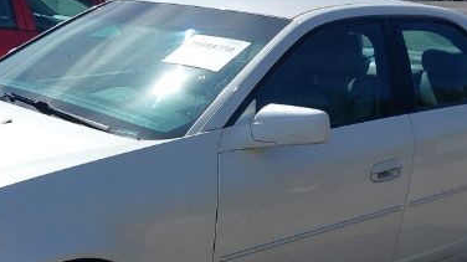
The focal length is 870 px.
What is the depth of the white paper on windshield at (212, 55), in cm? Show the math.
Edges: (163, 62), (250, 43)
Actual size ≈ 38.7 cm
Size in pixels = √((250 - 163)² + (62 - 43)²) = 89 px
Distance from the camera = focal length · actual size / size in pixels = 870 · 38.7 / 89 = 378.3 cm
